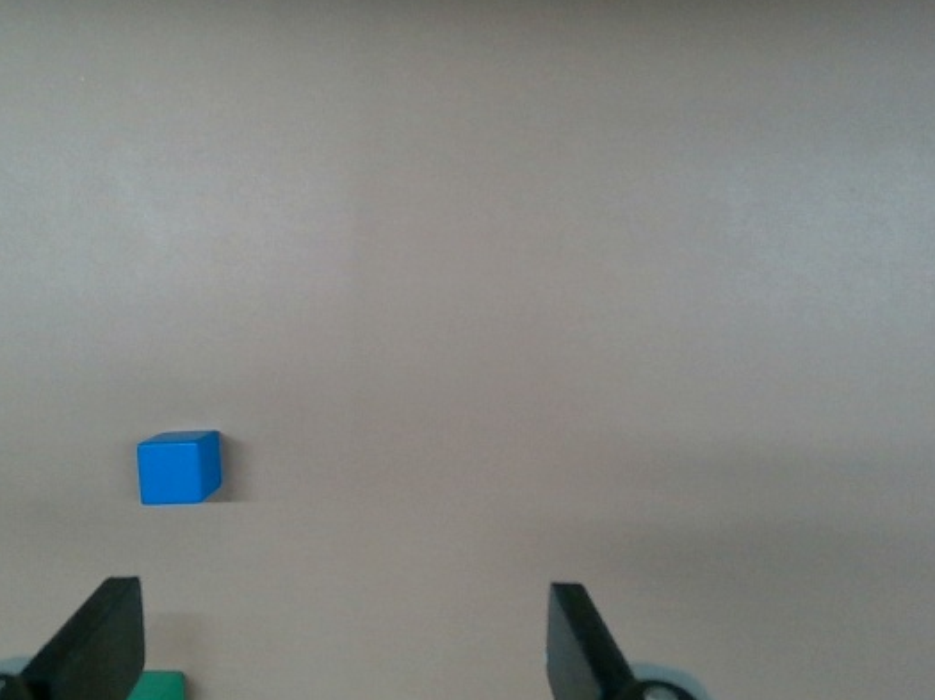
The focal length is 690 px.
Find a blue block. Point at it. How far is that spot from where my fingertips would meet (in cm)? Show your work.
Where the fingertips would meet: pixel (352, 599), depth ≈ 16.4 cm
Blue block: pixel (177, 462), depth ≈ 52.5 cm
Ahead = object depth − fingertip depth = 52.5 − 16.4 = 36.1 cm
Right of the fingertips ≈ -15.8 cm
Down from the fingertips ≈ 2.7 cm
Total distance = √(ahead² + right² + down²) = √(36.1² + (-15.8)² + 2.7²) = 39.5 cm
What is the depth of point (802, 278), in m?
0.535
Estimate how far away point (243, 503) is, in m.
0.580
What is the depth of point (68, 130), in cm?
56.8
